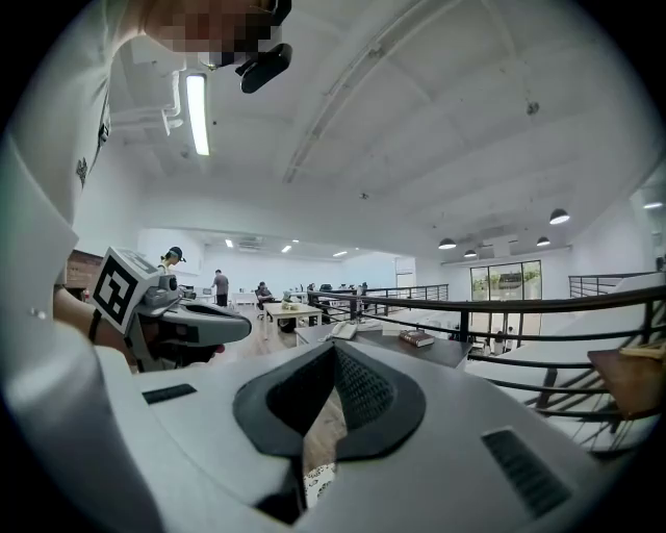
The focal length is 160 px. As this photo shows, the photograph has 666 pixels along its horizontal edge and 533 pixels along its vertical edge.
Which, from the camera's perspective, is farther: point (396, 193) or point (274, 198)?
point (396, 193)

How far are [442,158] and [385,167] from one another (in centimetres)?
121.0

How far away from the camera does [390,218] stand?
15.180 ft

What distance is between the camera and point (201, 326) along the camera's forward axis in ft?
0.430

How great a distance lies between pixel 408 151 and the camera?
2445 mm

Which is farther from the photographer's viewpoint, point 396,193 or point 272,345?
point 396,193

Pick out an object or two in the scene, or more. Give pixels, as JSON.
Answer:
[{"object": "cushion", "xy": [317, 485]}]

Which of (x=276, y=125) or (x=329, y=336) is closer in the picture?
(x=329, y=336)

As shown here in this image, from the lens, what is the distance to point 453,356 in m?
0.709

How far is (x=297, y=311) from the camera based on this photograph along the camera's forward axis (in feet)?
7.706

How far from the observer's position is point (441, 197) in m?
3.689

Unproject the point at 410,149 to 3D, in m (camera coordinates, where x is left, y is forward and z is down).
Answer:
(-1.412, 2.386, -2.157)

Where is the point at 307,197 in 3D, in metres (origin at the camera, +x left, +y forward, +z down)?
(0.644, 3.485, -1.578)

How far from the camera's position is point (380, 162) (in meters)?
2.834

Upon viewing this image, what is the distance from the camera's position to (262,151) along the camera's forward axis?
2291 millimetres

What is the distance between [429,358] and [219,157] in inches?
156.47

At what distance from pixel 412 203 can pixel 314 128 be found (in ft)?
11.468

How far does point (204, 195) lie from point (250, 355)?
3.163m
